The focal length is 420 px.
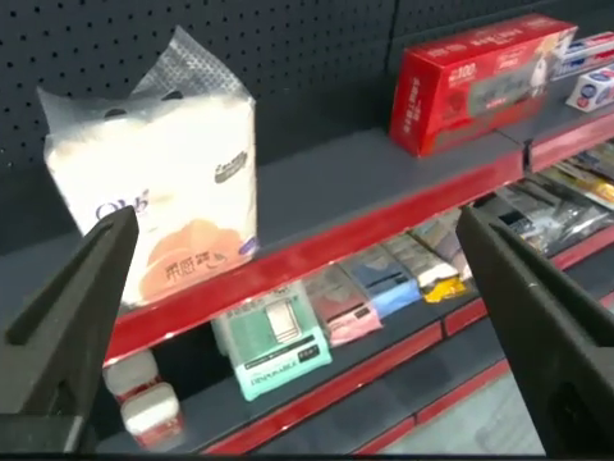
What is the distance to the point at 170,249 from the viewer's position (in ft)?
1.136

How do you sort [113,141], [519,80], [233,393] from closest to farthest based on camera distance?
[113,141] < [519,80] < [233,393]

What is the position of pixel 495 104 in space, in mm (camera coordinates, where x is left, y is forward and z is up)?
(-246, 573, 165)

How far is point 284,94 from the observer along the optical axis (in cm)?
67.7

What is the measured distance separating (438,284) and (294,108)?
514 mm

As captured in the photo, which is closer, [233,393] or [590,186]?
[233,393]

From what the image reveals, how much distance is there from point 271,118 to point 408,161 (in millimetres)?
208

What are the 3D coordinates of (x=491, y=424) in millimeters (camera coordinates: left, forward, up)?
(-522, 1220, -555)

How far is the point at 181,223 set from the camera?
336 millimetres

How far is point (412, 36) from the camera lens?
0.760 meters

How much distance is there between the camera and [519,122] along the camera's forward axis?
2.053 feet

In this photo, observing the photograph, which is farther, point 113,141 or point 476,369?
point 476,369

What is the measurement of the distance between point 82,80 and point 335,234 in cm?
37.9

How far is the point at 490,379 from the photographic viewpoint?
1.275 m

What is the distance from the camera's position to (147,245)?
33.1cm

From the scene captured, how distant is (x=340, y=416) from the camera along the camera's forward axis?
1.109 m

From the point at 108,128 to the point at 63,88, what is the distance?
1.013 feet

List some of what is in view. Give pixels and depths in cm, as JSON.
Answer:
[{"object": "pack", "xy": [160, 192], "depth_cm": 30.7}]
